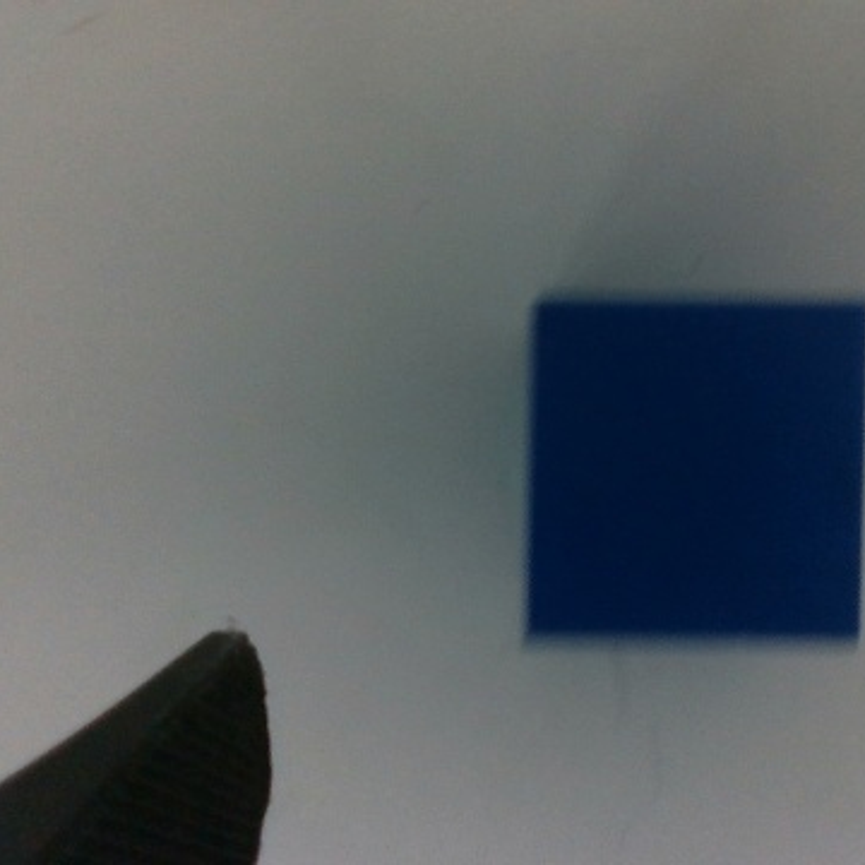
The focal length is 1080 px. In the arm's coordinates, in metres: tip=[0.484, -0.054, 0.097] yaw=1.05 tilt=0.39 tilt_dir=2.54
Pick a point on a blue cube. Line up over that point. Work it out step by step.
Blue cube: pixel (698, 397)
Going straight down, the gripper lands at: (552, 622)
Gap right in the image ~ 0.023 m
Gap up in the image ~ 0.042 m
Image right, in the arm's axes = (cos(yaw), sin(yaw)) = (cos(1.05), sin(1.05)) = (0.498, 0.867)
Image up, in the arm's axes = (-sin(yaw), cos(yaw)) = (-0.867, 0.498)
Move = gap right * image right + gap up * image up = 0.023 * (0.498, 0.867) + 0.042 * (-0.867, 0.498) = (-0.025, 0.041) m
New position = tip + move = (0.484, -0.054) + (-0.025, 0.041) = (0.459, -0.013) m
Length of the move = sqrt((-0.025)**2 + 0.041**2) = 0.048 m
Already lined up (within 0.02 m)? 0.048 >= 0.02, so no
